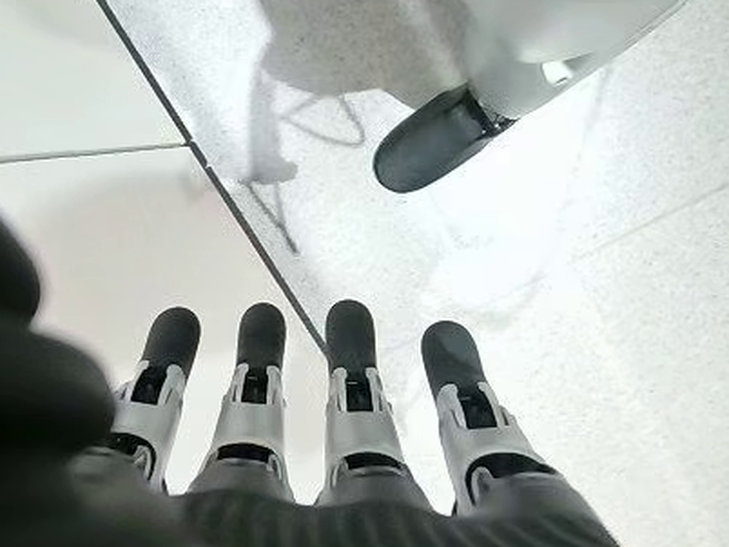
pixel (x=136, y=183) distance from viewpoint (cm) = 35.8
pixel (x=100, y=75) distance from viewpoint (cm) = 38.5
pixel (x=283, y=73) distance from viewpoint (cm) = 54.0
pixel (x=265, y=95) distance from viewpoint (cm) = 54.3
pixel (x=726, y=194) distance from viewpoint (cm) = 55.6
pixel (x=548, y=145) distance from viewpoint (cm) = 55.1
